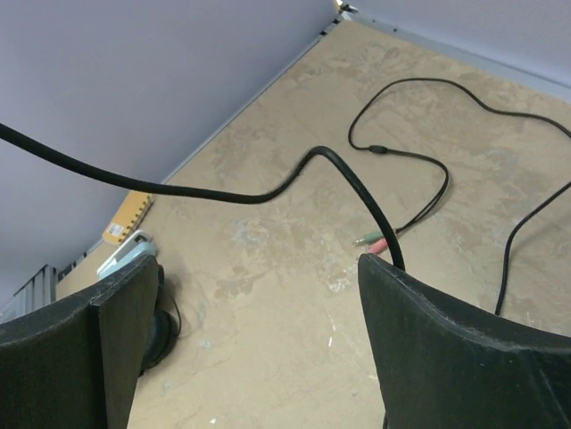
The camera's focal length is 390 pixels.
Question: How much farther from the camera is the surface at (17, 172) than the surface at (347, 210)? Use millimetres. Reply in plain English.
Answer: I'd say 163mm.

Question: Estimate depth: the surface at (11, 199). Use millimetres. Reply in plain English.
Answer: Roughly 634mm from the viewpoint.

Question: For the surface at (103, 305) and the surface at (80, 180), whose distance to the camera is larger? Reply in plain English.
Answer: My answer is the surface at (80, 180).

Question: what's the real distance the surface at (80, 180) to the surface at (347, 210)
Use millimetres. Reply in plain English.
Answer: Straight line: 494mm.

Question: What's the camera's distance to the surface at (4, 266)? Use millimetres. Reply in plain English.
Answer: Looks like 698mm.

